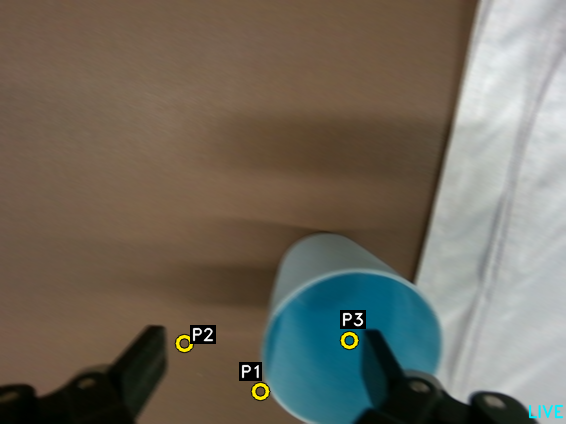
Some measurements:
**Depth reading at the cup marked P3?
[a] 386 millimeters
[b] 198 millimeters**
[b]

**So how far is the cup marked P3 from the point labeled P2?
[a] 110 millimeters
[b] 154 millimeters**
[a]

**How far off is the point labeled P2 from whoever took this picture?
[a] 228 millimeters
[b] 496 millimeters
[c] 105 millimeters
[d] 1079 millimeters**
[a]

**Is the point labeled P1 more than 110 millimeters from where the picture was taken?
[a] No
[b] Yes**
[b]

